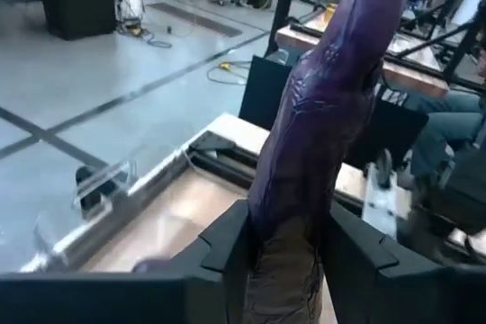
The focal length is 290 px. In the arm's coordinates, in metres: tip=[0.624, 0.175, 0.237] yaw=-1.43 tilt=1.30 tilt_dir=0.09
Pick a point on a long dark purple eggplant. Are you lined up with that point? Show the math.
Long dark purple eggplant: at (315, 135)
Going straight down, the gripper lands at: (285, 215)
Gap right in the image ≈ -0.002 m
Gap up in the image ≈ -0.010 m, ignoring height (the point only appears above the landing spot because of the viewpoint)
Image right, in the arm's axes = (cos(yaw), sin(yaw)) = (cos(-1.43), sin(-1.43)) = (0.140, -0.990)
Image up, in the arm's axes = (-sin(yaw), cos(yaw)) = (0.990, 0.140)
Move = gap right × image right + gap up × image up = -0.002 × (0.140, -0.990) + (-0.010) × (0.990, 0.140) = (-0.010, 0.001) m
Goal = tip + move = (0.624, 0.175) + (-0.010, 0.001) = (0.614, 0.176) m
Length of the move = √((-0.010)² + 0.001²) = 0.010 m
Lined up (within 0.02 m)? 0.010 < 0.02, so yes
